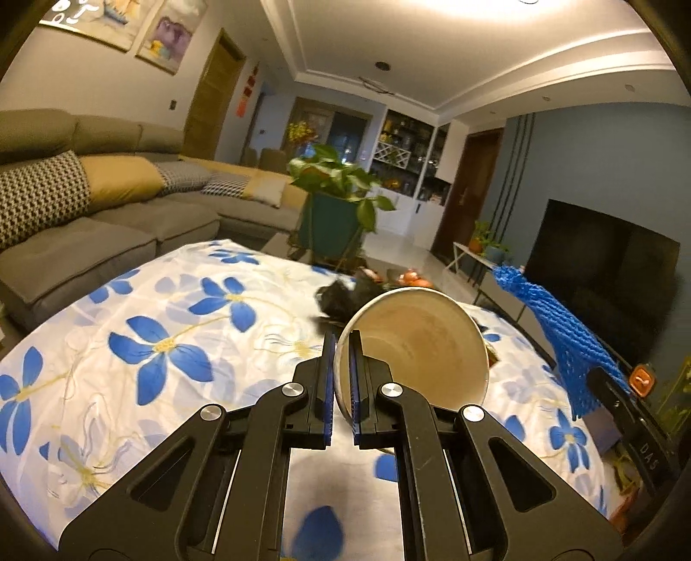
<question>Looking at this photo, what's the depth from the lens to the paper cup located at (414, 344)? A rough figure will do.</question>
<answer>The depth is 13 centimeters.</answer>
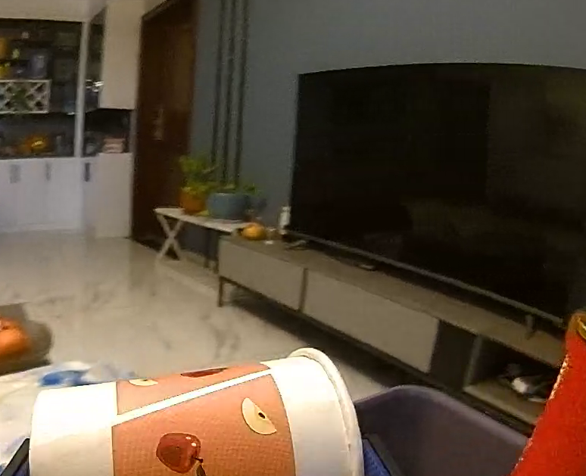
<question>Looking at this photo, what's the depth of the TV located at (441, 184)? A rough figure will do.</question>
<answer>The depth is 165 centimeters.</answer>
